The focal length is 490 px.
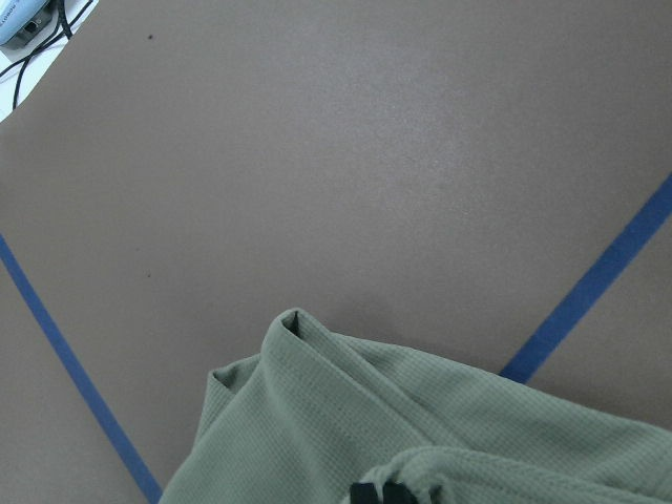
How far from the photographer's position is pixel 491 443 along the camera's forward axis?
19.3 cm

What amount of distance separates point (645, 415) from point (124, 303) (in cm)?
26.7

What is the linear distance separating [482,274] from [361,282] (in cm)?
5.6

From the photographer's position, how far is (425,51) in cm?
25.6

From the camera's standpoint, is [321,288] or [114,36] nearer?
[321,288]

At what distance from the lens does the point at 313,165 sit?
0.263 meters

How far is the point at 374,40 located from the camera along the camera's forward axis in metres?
0.271

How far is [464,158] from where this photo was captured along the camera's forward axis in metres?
0.233

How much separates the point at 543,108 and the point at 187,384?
0.226 metres

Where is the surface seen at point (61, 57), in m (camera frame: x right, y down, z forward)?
(-0.218, -0.153, 0.383)

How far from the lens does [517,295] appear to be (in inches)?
8.17

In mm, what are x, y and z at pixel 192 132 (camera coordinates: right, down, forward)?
(-91, -74, 306)

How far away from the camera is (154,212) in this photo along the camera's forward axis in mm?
301

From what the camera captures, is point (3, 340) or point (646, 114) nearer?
point (646, 114)

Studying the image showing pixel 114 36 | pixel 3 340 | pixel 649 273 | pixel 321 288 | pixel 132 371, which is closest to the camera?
pixel 649 273

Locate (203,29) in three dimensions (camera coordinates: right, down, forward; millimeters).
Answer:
(-91, -149, 328)

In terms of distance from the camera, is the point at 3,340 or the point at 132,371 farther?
the point at 3,340

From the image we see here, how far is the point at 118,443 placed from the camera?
0.267 m

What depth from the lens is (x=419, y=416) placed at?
0.670ft

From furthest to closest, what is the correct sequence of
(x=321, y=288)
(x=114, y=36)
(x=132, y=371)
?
(x=114, y=36)
(x=132, y=371)
(x=321, y=288)

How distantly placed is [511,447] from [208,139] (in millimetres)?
235

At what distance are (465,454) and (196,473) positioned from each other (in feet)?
0.458

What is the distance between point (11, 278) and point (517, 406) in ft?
1.104
